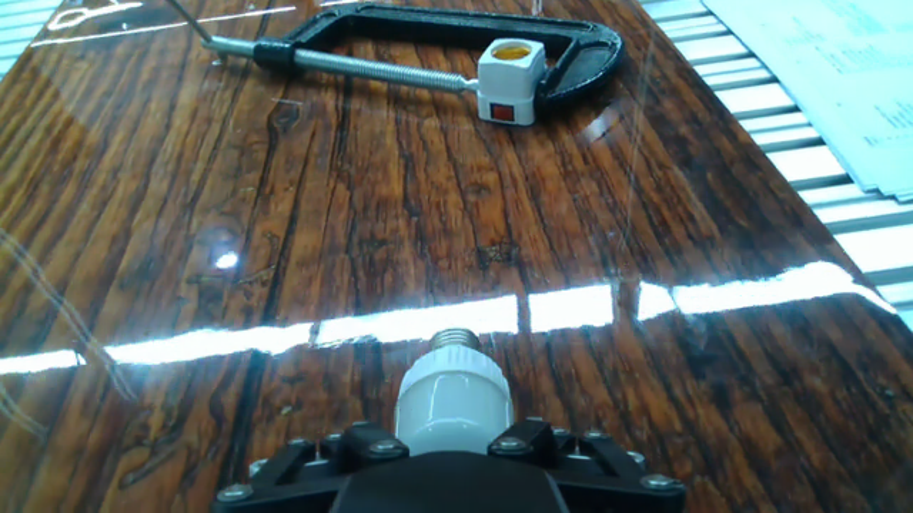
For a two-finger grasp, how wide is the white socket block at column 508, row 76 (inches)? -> Approximately 1.6in.
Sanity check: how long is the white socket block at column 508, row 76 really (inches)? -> Approximately 2.4in.
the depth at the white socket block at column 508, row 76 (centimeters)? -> Approximately 44.7cm.
